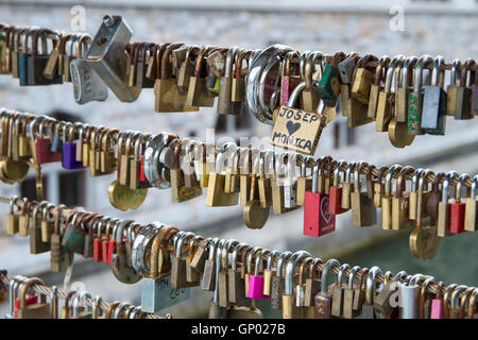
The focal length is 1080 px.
<question>Which is greater in size, the red padlock at column 318, row 210 or the pink padlock at column 257, row 279?</question>
<answer>the red padlock</answer>
<question>Between the two, the large silver padlock at column 113, row 56 and the black padlock at column 434, row 102, which is the larger?</question>
<answer>the large silver padlock</answer>
<question>The red padlock at column 318, row 210 less wide than 5.4 centimetres? Reply YES or NO.</question>
<answer>YES</answer>
<question>Report the longest visible dimension of the brass padlock at column 220, row 181. No need to be exact. Spell it out.</question>
<answer>seven centimetres</answer>
